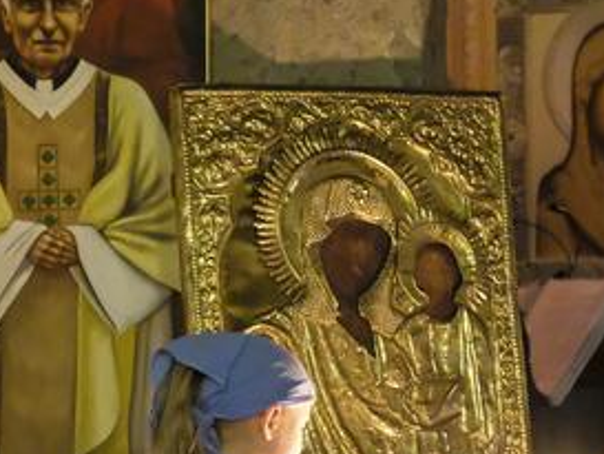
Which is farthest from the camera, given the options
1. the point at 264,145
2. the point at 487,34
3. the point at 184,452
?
the point at 487,34

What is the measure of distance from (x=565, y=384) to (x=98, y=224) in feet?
5.06

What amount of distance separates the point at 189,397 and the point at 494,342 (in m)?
2.54

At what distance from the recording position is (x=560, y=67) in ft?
49.6

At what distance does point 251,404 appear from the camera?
23.8 ft

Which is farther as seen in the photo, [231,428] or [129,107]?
[129,107]

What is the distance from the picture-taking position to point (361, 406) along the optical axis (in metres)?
9.66

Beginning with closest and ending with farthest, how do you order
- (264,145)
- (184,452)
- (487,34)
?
(184,452) → (264,145) → (487,34)

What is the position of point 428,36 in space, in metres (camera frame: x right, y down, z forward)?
(0.32, -0.48, 10.17)

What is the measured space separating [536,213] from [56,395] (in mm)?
5225

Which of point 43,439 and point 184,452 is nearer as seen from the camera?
point 184,452

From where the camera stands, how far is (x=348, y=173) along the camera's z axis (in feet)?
32.0

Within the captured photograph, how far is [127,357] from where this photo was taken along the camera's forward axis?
10.1m

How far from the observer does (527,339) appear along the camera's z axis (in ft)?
36.6

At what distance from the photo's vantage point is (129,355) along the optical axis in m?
10.2

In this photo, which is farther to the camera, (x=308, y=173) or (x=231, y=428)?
(x=308, y=173)

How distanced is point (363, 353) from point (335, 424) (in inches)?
8.1

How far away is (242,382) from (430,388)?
2.44m

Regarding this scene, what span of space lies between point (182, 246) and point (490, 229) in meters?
0.80

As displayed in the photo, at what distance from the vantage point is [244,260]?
967cm

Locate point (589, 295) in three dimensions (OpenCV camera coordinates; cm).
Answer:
(82, 20, 1151)

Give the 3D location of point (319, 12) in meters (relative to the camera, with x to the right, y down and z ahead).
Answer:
(0.04, -0.54, 10.11)

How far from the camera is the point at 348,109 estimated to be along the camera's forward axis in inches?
383
